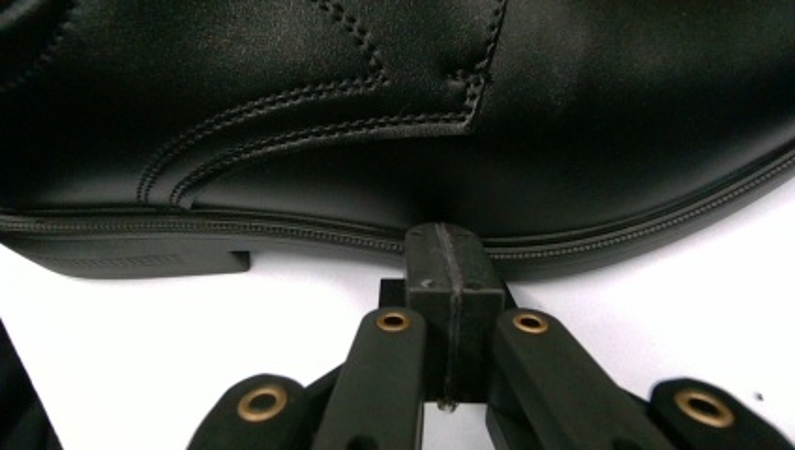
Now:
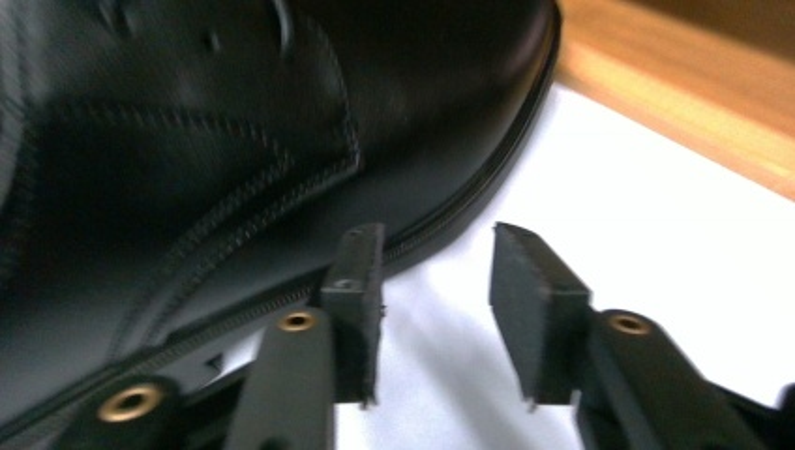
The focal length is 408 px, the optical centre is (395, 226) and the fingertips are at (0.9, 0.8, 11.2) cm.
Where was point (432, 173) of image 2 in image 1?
out of view
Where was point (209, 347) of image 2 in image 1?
[230, 29]
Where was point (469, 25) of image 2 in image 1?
out of view
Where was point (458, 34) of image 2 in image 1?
out of view
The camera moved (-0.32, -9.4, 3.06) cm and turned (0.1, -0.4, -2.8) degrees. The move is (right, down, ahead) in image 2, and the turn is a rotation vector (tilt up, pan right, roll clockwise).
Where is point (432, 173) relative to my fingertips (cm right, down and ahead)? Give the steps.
Match in image 1: out of view, so can't triangulate
Depth by eye ≈ 13.7 cm
Right of the camera = (x − centre x) × depth ÷ focal length = (432 − 395) × 13.7 ÷ 408 = 1.2 cm
Down from the camera = (y − centre y) × depth ÷ focal length = (173 − 226) × 13.7 ÷ 408 = -1.8 cm
Offset = (right, down, depth) − fingertips = (1.2, -1.8, 13.7) − (0.9, 0.8, 11.2) = (0.3, -2.6, 2.5) cm
Between the fingers? no
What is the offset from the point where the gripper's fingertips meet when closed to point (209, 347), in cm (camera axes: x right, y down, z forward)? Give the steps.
Match in image 1: (230, 29)
Lens distortion: small
Without the rotation = (230, 29) rotated by (-0.1, 0.4, 2.8) degrees = (243, 23)
Disparity in y = 23 − 347 = -324 px
Pixels from centre = 23 − 226 = -203 px
Depth = (focal length × move down − pixels from centre × move ahead) ÷ disparity = (408 × (-9.4) − (-203) × 3.06) ÷ (-324) = (-3835.2 − (-621.18)) ÷ (-324) = -3214.02 ÷ (-324) = 9.9 cm
Right of the camera = (x − centre x) × depth ÷ focal length = (209 − 395) × 9.9 ÷ 408 = -4.5 cm
Down from the camera = (y − centre y) × depth ÷ focal length = (347 − 226) × 9.9 ÷ 408 = 2.9 cm
Offset = (right, down, depth) − fingertips = (-4.5, 2.9, 9.9) − (0.9, 0.8, 11.2) = (-5.4, 2.1, -1.3) cm
Between the fingers? no
